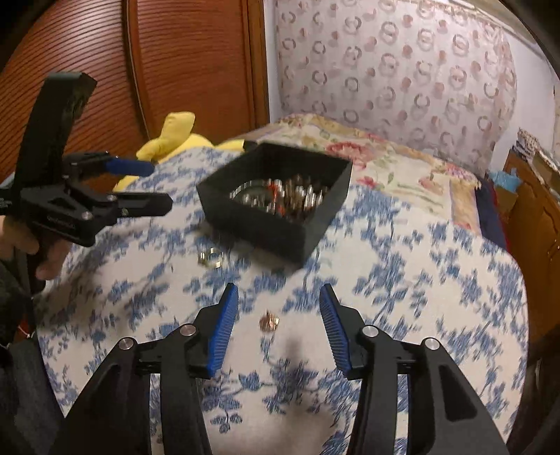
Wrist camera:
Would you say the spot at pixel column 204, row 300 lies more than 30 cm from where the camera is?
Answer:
No.
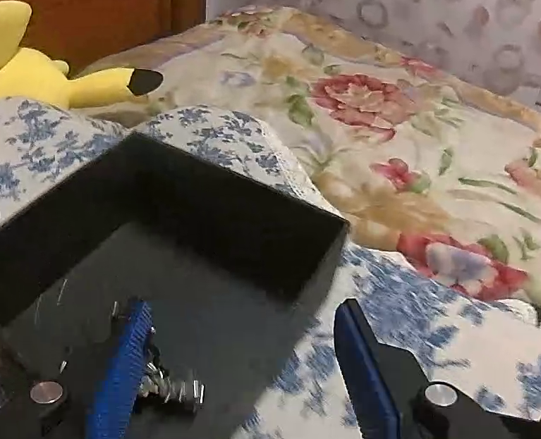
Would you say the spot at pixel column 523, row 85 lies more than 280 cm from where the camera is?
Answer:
No.
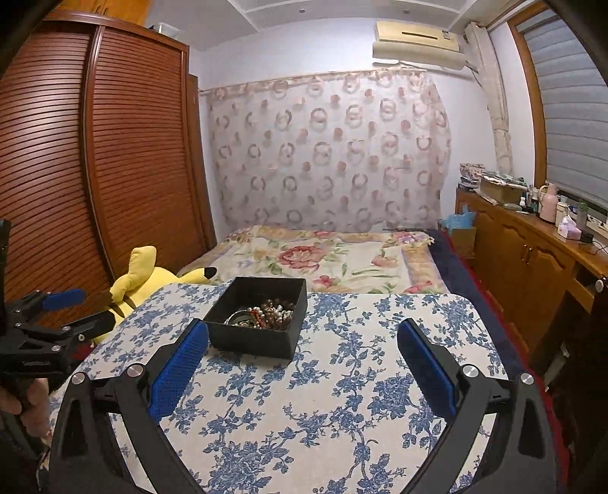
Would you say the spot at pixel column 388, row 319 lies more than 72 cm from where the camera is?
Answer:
No.
